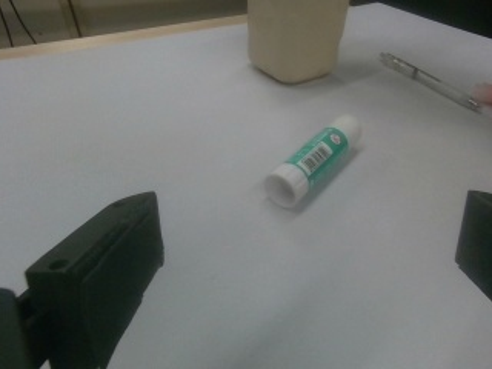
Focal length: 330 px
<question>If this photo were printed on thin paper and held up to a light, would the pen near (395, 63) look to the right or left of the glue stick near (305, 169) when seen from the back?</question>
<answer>left</answer>
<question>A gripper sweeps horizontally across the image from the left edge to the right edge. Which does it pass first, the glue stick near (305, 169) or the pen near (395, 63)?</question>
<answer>the glue stick</answer>
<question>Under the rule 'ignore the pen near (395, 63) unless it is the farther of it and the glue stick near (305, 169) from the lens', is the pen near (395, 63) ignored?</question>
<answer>no</answer>
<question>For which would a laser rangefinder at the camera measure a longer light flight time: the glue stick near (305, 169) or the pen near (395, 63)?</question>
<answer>the pen</answer>
